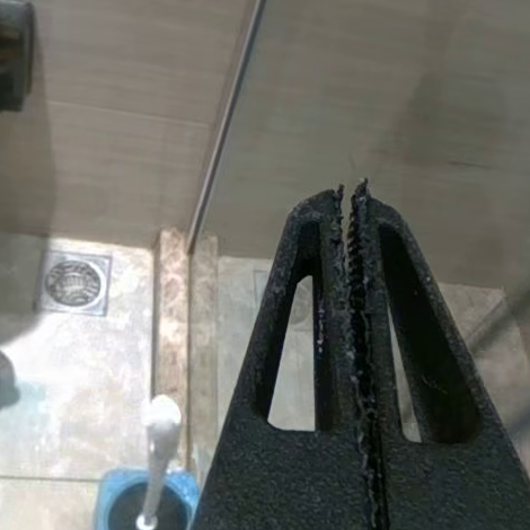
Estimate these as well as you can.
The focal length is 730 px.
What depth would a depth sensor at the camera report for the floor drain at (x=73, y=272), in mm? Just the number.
1073
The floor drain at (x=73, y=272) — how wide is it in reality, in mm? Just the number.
92
